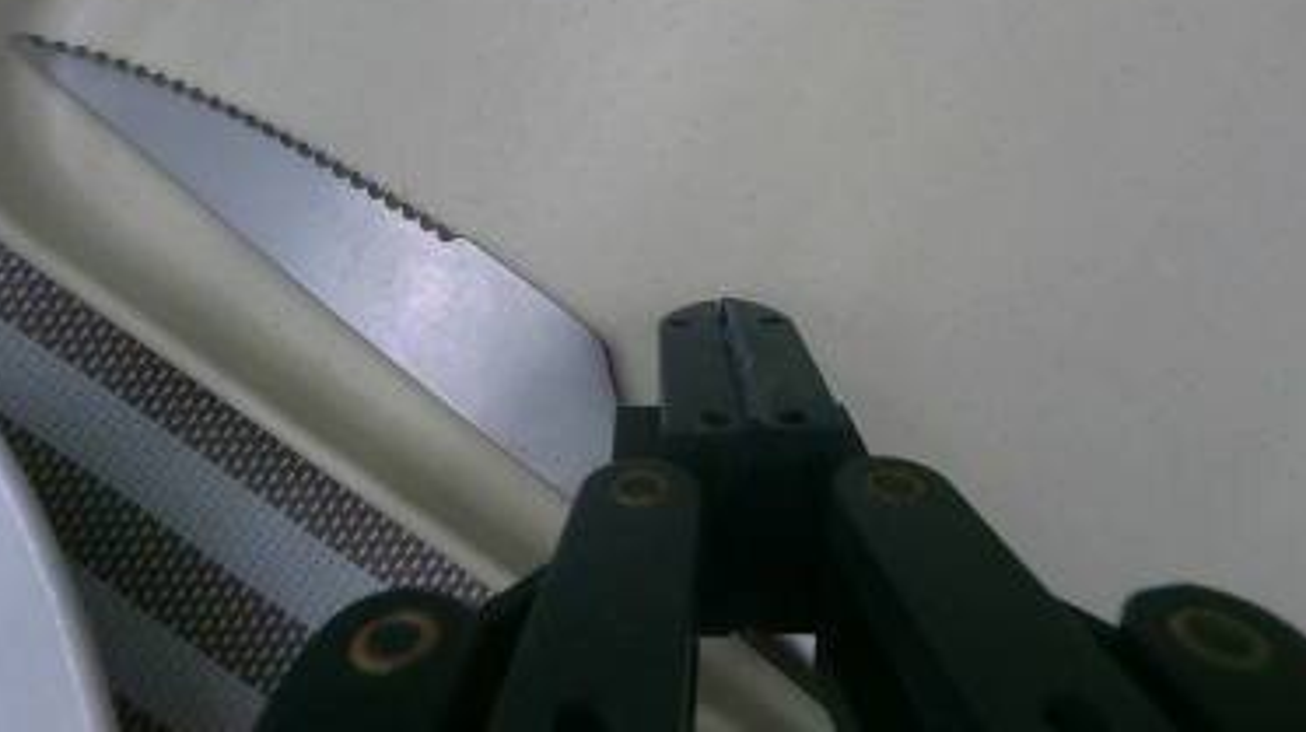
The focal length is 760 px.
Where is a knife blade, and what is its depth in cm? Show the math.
Pixel: (463, 323)
Endpoints: (290, 274), (367, 179)
Size in the image = √((367 - 290)² + (274 - 179)²) = 122 px
Physical size ≈ 1.9 cm
Depth = focal length · physical size / size in the image = 760 · 1.9 / 122 = 11.8 cm
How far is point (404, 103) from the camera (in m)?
0.119
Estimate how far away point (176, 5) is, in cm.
12.0
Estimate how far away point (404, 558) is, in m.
0.114
